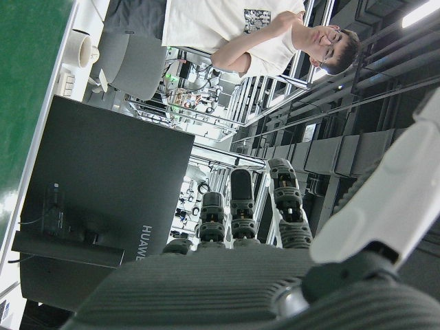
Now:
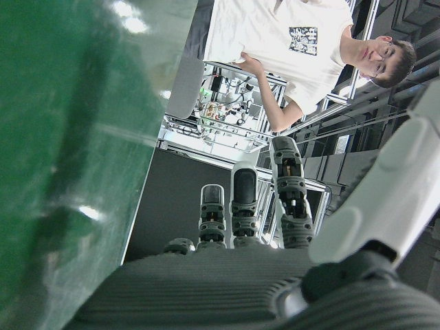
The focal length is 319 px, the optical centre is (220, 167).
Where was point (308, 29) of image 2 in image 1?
[262, 12]
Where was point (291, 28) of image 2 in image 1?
[245, 10]
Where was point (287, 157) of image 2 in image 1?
moved
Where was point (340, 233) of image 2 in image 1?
moved
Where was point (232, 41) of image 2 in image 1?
[188, 22]
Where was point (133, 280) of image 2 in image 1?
on the gripper
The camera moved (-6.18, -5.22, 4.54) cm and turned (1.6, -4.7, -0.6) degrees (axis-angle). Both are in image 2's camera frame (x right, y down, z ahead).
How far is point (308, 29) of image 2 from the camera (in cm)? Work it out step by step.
Match in image 1: (262, 12)
Lens distortion: small
Without the rotation = (262, 12) rotated by (-1.6, 4.7, 0.6) degrees = (290, 21)
Shift in x = 290 - 308 = -18 px
Pixels from centre = 290 - 220 = 70 px
Depth = (focal length · move right - pixels from centre · move ahead) / shift = (319 · (-6.18) - 70 · 4.54) / (-18) = (-1971.42 - 317.8) / (-18) = -2289.22 / (-18) = 127.2 cm
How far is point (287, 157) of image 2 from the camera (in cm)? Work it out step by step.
Match in image 1: it moved, so can't triangulate
Depth ≈ 22.1 cm
